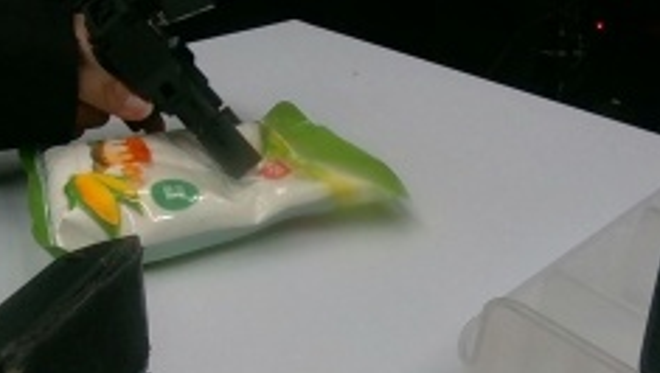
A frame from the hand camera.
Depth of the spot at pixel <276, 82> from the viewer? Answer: 61.3 cm
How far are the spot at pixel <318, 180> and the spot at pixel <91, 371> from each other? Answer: 29.8 cm
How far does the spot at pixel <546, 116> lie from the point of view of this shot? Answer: 54.5 cm
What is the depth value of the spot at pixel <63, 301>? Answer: 7.1 cm
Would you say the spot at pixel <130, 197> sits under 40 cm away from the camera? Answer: yes
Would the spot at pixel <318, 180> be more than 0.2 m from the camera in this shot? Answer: yes
